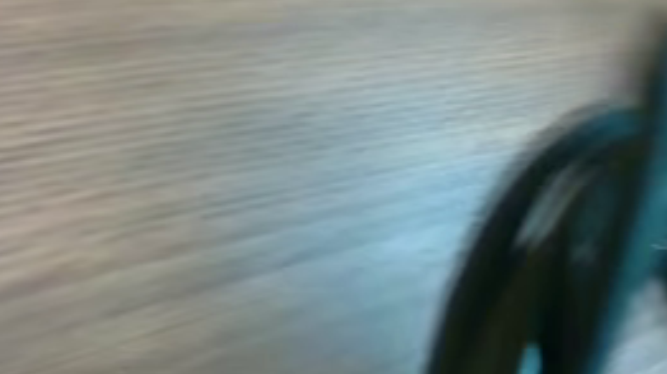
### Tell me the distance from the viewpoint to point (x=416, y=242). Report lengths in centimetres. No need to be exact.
Around 27 centimetres.

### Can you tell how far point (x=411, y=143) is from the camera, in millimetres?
Around 275 millimetres.

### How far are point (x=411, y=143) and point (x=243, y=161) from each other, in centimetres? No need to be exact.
Around 6 centimetres.

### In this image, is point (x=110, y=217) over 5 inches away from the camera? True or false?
True.

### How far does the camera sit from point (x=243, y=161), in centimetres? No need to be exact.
Around 24 centimetres.

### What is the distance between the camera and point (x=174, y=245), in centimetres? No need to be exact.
Around 23 centimetres.

